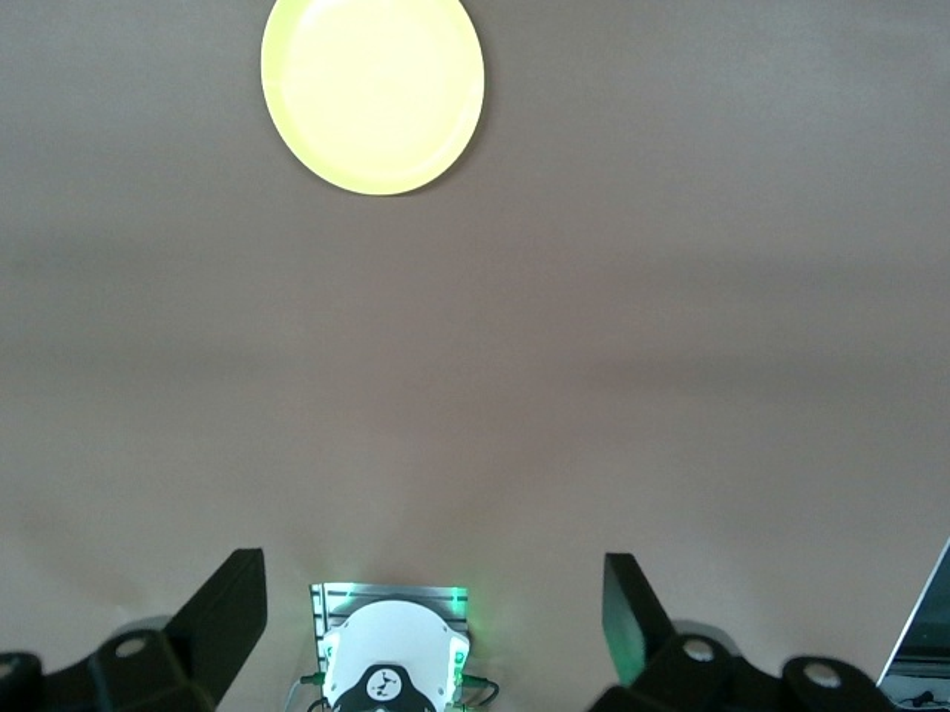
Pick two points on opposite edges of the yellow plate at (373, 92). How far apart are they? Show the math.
Actual size: about 18.6 cm
Opposite edges: (264, 97), (483, 97)
Apparent size = 483 - 264 = 219 px
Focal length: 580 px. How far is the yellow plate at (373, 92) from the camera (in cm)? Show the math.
Depth = focal length * actual size / apparent size = 580 * 18.6 / 219 = 49.3 cm
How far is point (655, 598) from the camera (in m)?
0.125
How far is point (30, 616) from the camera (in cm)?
73.3
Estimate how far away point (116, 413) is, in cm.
61.8
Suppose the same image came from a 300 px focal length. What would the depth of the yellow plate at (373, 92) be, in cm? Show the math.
Depth = focal length * actual size / apparent size = 300 * 18.6 / 219 = 25.5 cm
